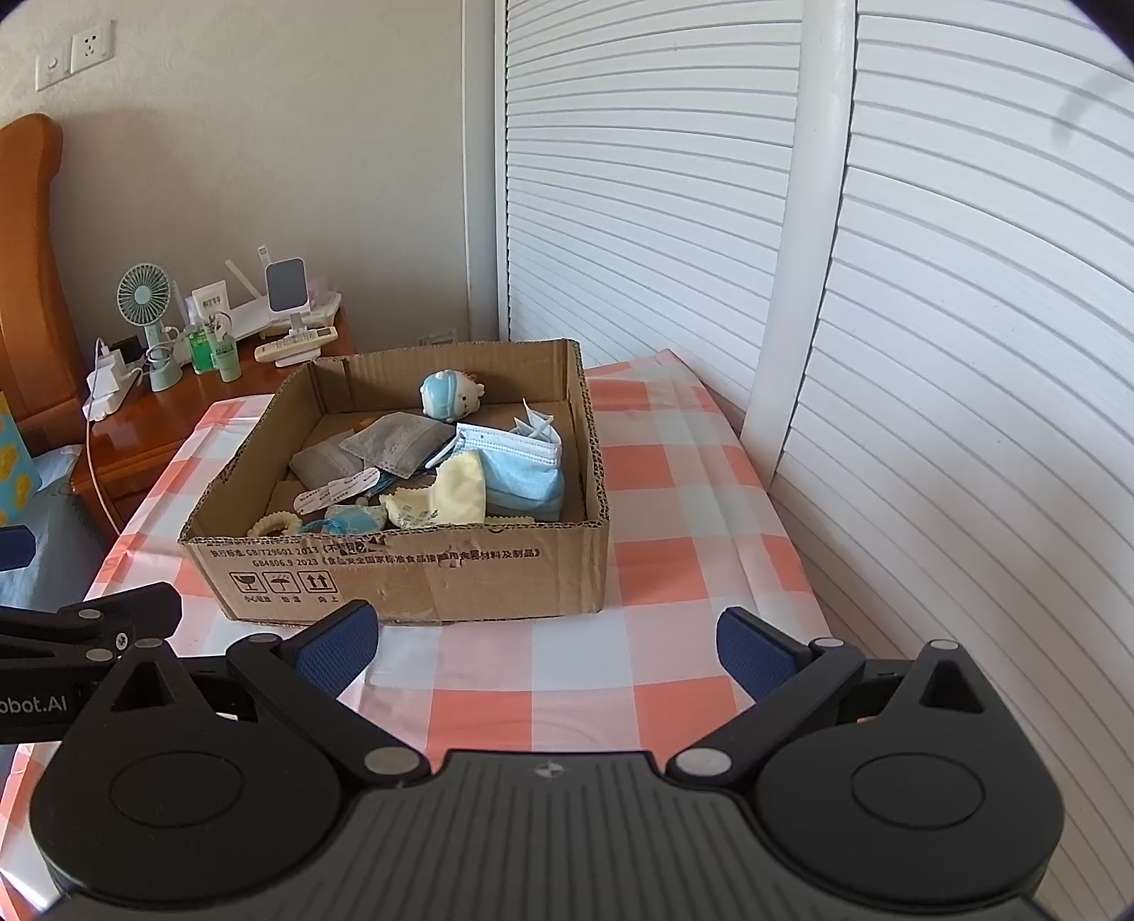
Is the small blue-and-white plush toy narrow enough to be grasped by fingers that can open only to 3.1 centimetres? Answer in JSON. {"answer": false}
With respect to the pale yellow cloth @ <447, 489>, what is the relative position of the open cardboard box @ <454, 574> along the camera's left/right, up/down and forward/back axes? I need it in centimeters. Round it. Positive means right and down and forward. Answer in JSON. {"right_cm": 2, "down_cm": 4, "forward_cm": -7}
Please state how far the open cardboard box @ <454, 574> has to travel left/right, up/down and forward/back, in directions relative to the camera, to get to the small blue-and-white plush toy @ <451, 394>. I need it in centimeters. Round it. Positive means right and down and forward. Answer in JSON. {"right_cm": -3, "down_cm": -12, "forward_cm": 16}
